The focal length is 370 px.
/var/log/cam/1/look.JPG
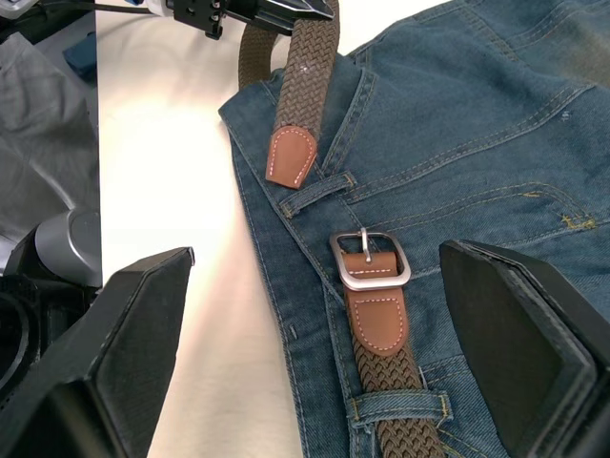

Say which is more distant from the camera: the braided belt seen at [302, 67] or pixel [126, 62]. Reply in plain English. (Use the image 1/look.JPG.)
It would be pixel [126, 62].

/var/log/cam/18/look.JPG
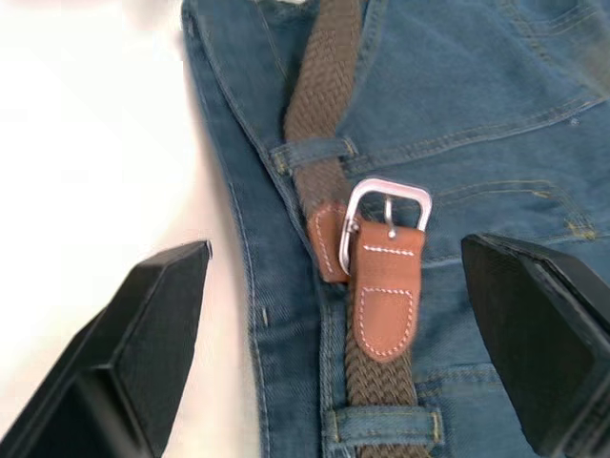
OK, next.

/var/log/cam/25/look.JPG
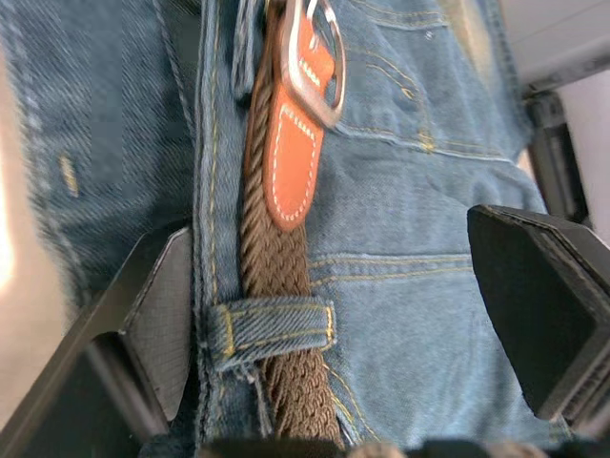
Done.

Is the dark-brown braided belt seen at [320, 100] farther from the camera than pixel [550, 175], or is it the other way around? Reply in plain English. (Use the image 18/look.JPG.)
Pixel [550, 175], it's more distant.

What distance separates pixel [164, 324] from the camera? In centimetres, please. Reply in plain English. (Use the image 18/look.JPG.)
Somewhere near 7.2 centimeters.

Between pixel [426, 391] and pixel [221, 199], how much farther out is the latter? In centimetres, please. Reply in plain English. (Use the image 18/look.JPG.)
Something like 3.3 centimeters.

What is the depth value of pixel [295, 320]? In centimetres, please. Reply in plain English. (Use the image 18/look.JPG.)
Roughly 15.2 centimeters from the viewpoint.

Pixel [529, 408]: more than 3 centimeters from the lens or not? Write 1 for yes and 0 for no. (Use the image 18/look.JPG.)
1

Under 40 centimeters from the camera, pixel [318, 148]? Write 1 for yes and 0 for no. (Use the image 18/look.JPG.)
1

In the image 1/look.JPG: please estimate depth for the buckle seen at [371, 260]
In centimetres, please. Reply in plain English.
Its depth is about 21.0 centimeters.

